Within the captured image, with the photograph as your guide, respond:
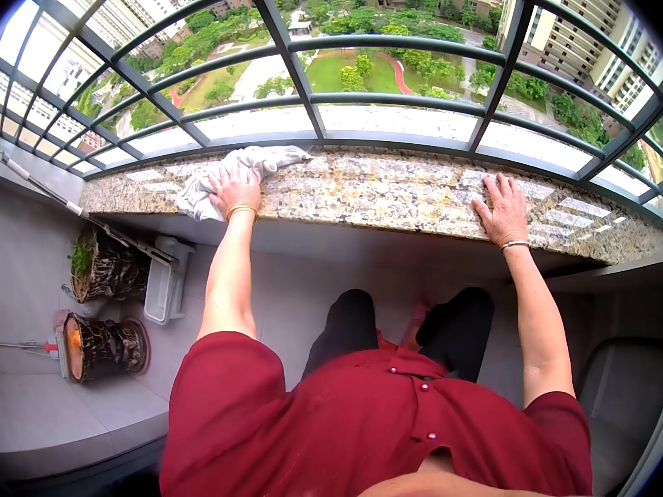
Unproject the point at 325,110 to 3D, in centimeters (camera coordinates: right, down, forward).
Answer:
(-1.1, -31.9, 53.3)

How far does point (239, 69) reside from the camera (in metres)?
8.280

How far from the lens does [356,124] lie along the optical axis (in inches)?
20.20

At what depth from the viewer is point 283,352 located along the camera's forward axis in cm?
108.6

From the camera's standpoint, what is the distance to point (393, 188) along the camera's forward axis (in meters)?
0.470

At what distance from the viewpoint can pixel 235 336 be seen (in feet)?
0.817

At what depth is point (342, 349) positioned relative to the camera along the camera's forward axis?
1.917 ft

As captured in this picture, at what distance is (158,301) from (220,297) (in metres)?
1.157

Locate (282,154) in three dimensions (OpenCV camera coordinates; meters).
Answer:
(-0.104, -0.201, 0.515)

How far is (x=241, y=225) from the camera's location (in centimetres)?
43.5

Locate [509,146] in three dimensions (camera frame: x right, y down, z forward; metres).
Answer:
(0.394, -0.227, 0.432)

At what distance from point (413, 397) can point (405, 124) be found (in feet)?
1.669

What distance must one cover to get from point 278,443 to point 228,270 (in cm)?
25.7

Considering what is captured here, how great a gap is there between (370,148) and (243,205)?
282 millimetres

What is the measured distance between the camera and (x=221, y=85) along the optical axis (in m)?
7.831

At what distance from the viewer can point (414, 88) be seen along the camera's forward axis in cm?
765.5

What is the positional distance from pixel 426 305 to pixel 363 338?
18.56 inches

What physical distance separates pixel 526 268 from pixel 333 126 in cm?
47.5
